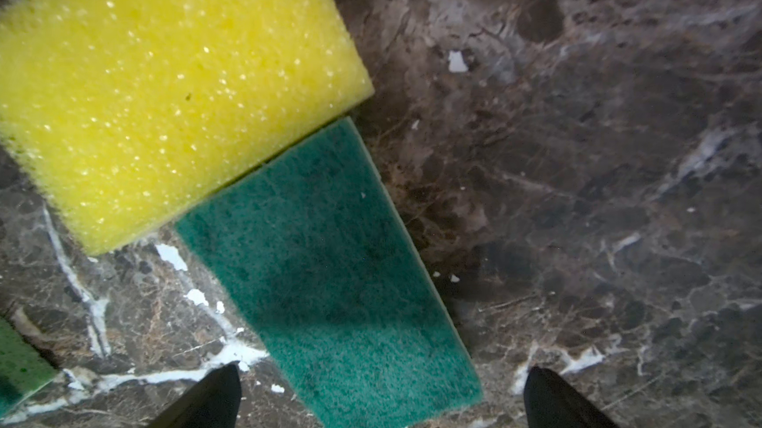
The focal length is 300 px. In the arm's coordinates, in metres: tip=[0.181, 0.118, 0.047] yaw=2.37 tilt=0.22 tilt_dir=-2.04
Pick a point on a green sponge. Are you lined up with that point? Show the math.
Green sponge: at (326, 285)
Going straight down, the gripper lands at: (379, 350)
Gap right in the picture ≈ -0.018 m
Gap up in the picture ≈ 0.026 m
Picture right, in the arm's axes = (cos(yaw), sin(yaw)) = (cos(2.37), sin(2.37)) = (-0.717, 0.697)
Picture up, in the arm's axes = (-sin(yaw), cos(yaw)) = (-0.697, -0.717)
Move = gap right × picture right + gap up × picture up = -0.018 × (-0.717, 0.697) + 0.026 × (-0.697, -0.717) = (-0.005, -0.031) m
Target = tip + move = (0.181, 0.118) + (-0.005, -0.031) = (0.176, 0.087) m
Length of the move = √((-0.005)² + (-0.031)²) = 0.031 m
Lined up (within 0.02 m)? 0.031 ≥ 0.02, so no
